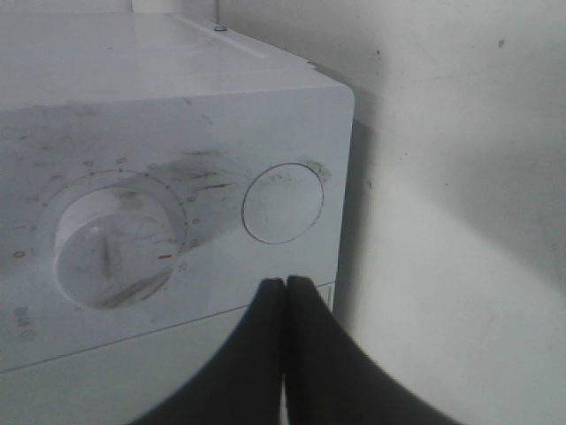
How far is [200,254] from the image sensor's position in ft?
0.554

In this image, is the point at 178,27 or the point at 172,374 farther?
the point at 178,27

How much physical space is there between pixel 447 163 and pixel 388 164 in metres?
0.033

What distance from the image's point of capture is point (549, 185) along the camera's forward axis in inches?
4.73

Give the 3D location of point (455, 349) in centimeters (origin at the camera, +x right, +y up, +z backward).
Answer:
(6.3, -5.6, -16.2)

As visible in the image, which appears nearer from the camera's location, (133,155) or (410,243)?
(133,155)

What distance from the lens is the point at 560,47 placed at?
0.112 metres

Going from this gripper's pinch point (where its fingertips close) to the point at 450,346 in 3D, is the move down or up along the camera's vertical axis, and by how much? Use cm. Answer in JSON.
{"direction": "down", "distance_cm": 2.5}

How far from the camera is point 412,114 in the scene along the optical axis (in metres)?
0.167

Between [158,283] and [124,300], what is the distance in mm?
12

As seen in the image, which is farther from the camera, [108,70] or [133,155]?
[108,70]

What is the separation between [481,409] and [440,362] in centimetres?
2.1

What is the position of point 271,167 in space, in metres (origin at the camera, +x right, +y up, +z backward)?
(-0.004, 0.010, -0.166)

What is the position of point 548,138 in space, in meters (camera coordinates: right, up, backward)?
(0.071, 0.015, -0.119)

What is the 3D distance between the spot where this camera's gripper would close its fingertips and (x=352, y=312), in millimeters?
120

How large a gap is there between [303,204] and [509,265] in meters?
0.076

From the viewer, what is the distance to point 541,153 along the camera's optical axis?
0.397 feet

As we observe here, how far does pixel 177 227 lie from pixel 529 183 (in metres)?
0.113

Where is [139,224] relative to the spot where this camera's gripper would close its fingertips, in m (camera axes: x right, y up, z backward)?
(-0.044, 0.022, -0.015)

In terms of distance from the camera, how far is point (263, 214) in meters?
0.173

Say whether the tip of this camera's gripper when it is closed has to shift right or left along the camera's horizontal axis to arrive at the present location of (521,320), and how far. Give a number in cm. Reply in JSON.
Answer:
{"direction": "right", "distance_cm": 7.2}

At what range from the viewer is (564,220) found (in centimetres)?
11.8

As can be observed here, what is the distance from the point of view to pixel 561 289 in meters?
0.121

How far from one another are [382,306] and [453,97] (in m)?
0.101

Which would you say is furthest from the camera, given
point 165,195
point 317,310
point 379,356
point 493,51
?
point 379,356

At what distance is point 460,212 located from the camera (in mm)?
151

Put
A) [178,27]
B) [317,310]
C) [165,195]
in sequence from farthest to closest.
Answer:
[178,27]
[165,195]
[317,310]
